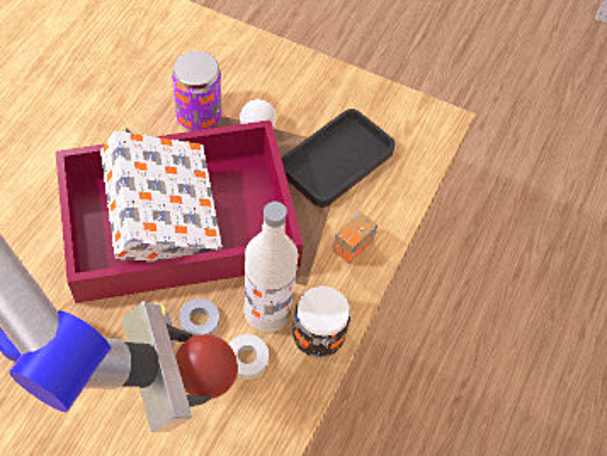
the jar at (198, 91) distance from viewpoint ... 1.4 m.
spatial distance pixel (136, 361) to the box at (158, 198) ... 0.5 m.
camera range to the box at (158, 198) ... 1.3 m.
depth reading for pixel (136, 361) ... 0.8 m.
more distant of pixel (177, 225) / pixel (344, 404) ... Pixel (344, 404).
Distance (the jar at (198, 91), pixel (344, 404)) ... 0.9 m.
pixel (136, 169) z distance from camera ... 1.3 m.
